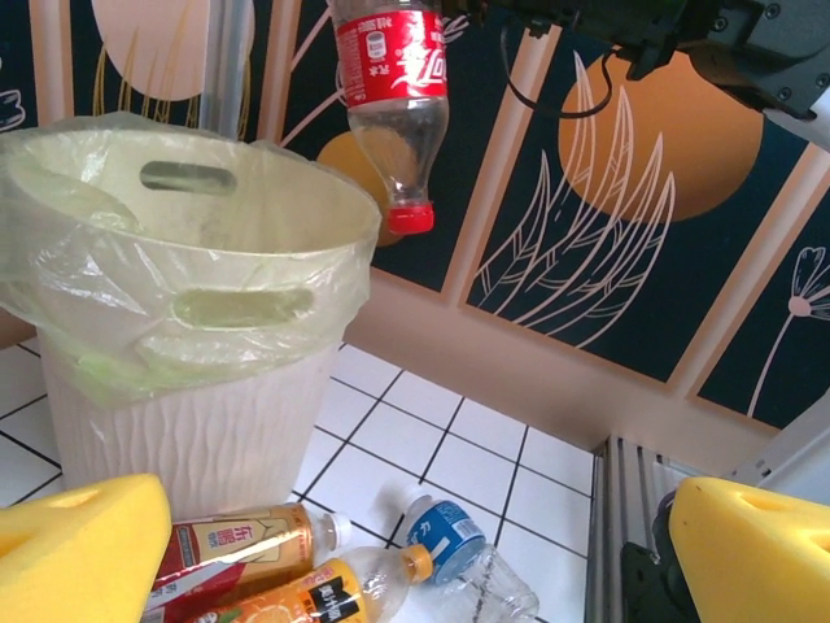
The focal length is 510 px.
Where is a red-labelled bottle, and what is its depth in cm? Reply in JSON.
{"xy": [391, 39], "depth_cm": 28.5}
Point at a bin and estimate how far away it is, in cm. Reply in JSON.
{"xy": [186, 269], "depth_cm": 28.7}
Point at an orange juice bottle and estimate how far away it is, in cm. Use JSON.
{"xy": [361, 587], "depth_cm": 39.2}
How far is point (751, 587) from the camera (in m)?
0.074
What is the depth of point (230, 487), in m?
0.406
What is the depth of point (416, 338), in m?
0.831
